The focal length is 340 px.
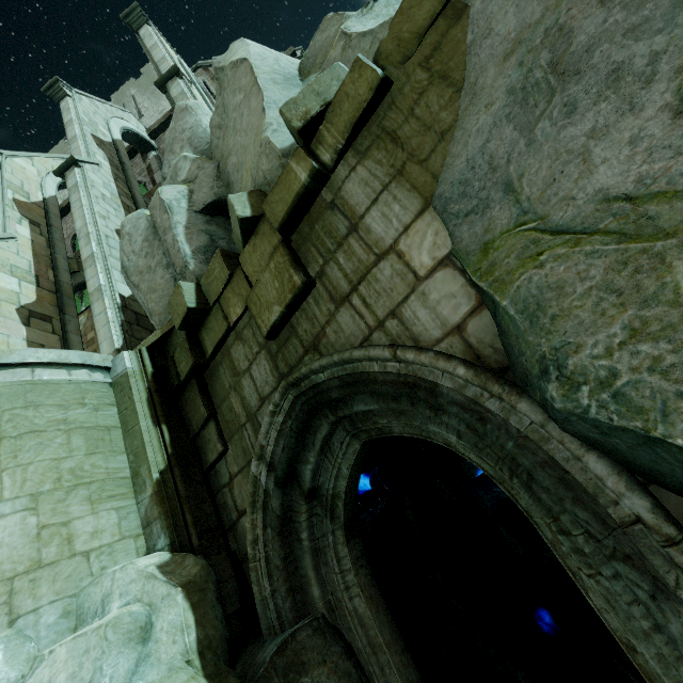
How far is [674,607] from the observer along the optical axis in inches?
75.5

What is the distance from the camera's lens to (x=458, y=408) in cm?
271

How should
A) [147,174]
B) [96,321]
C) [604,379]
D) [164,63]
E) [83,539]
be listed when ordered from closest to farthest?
[604,379]
[83,539]
[96,321]
[164,63]
[147,174]

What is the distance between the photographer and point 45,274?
1293 centimetres

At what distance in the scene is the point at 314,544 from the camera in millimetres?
4293

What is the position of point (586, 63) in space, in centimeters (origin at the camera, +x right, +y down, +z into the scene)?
(146, -166, 203)

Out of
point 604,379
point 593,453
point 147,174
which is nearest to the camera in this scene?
point 604,379

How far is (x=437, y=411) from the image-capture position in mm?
3146

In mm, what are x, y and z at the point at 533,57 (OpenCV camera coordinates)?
(1296, -1924, 2311)

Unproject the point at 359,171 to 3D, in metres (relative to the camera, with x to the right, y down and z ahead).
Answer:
(0.18, -1.73, 3.48)

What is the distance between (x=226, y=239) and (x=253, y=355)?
267 centimetres

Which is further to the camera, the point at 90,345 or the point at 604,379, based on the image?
the point at 90,345

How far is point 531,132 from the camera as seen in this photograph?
2273 millimetres

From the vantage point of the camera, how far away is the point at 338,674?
3.60m

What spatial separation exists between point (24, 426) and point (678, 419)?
6.01 meters

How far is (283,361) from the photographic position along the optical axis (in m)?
4.13

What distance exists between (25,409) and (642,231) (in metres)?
6.24

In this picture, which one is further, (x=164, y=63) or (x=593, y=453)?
(x=164, y=63)

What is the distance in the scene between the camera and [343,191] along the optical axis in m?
3.60

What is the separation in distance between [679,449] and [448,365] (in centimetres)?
135

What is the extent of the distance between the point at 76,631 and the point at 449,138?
575 centimetres

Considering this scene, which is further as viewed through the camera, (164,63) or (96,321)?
(164,63)

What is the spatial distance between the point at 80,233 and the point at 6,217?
6.51 meters
